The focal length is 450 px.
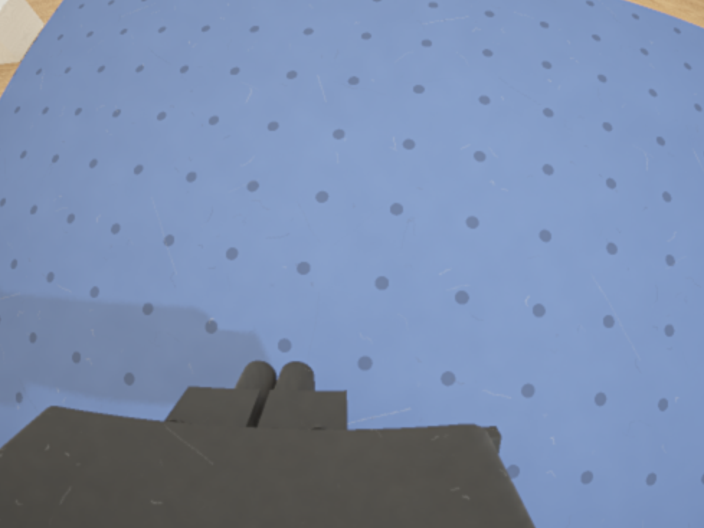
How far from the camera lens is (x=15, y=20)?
113.3 cm

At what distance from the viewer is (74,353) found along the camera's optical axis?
17.7cm

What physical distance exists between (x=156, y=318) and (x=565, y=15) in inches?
10.57

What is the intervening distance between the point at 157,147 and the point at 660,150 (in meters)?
0.25

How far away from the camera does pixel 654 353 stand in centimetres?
15.6

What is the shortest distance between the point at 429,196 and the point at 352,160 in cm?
3.8

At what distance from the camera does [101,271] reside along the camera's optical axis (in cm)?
18.7

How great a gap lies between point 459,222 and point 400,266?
0.102 feet

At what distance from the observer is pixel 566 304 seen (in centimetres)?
16.6

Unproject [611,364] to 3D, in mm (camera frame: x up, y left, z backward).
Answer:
(-42, -105, -157)

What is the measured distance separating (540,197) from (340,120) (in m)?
0.10

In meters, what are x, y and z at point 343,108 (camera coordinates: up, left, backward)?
(0.073, 0.004, -0.200)

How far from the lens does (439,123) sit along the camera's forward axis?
0.19 m

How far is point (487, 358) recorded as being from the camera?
16.3cm

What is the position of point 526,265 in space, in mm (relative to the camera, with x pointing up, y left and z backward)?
(-1, -71, -172)

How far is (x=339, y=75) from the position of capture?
206 mm

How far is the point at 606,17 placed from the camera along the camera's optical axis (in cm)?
20.7
